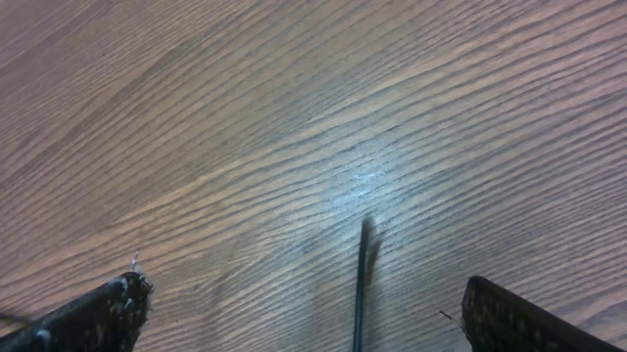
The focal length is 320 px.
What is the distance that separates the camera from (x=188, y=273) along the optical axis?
0.744ft

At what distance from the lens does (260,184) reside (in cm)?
22.6

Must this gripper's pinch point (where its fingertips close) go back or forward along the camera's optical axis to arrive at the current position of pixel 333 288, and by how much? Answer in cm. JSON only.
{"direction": "forward", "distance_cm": 10.4}

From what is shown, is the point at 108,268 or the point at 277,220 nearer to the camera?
the point at 277,220

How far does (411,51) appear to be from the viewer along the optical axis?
217 mm

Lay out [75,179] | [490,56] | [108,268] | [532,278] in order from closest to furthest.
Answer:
[532,278]
[490,56]
[108,268]
[75,179]

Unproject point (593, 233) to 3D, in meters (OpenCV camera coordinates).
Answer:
(0.153, 0.032, 0.170)

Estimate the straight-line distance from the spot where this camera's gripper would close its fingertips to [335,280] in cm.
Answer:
11.1

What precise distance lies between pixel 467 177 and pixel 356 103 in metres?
0.086

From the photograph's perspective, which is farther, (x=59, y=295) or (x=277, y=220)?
(x=59, y=295)

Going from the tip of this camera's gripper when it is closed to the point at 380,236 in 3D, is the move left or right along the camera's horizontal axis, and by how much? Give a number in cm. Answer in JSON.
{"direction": "right", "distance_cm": 4.4}

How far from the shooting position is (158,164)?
252 mm

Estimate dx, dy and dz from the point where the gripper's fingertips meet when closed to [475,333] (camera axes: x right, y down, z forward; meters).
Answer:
(0.047, 0.010, -0.006)

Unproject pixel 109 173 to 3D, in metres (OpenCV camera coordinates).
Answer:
(-0.168, 0.000, 0.264)

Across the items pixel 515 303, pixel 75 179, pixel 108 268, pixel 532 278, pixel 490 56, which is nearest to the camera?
pixel 515 303

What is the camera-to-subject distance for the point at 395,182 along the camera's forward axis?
0.664 feet

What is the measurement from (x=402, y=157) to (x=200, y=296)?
0.549 ft

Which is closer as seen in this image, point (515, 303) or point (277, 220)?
point (515, 303)

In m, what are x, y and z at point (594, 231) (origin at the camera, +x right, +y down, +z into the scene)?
(0.153, 0.031, 0.170)

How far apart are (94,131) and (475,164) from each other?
0.997 feet

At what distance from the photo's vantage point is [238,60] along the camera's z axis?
0.827 feet

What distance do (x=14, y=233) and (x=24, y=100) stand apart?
5.13 inches

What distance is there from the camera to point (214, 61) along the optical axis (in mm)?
258

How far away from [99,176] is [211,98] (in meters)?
0.118

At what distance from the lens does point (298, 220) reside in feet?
0.701

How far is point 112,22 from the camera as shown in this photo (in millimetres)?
299

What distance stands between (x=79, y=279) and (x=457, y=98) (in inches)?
12.23
